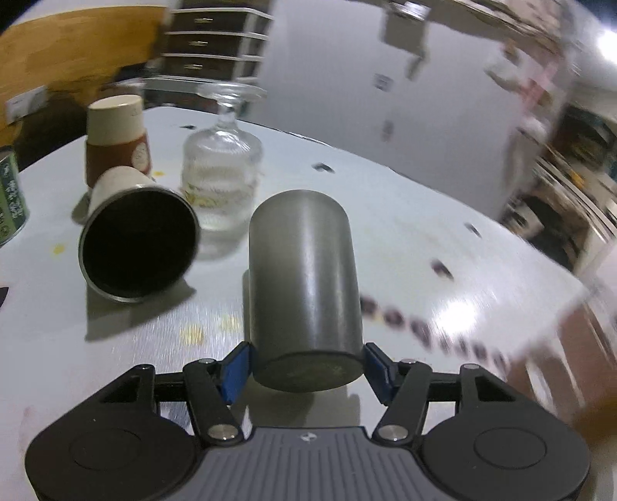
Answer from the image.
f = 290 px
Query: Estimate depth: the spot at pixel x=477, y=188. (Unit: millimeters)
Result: Close to 939 millimeters.
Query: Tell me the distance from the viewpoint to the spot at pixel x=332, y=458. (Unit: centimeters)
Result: Looks like 5.3 centimeters.
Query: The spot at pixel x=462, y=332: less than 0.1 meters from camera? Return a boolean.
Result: false
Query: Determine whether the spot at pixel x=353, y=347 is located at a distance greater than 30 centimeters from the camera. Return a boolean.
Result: false
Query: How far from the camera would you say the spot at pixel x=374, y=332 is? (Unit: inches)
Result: The camera is 8.4 inches from the spot at pixel x=374, y=332.
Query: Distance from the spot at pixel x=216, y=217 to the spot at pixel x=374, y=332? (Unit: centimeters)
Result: About 16.3 centimeters.
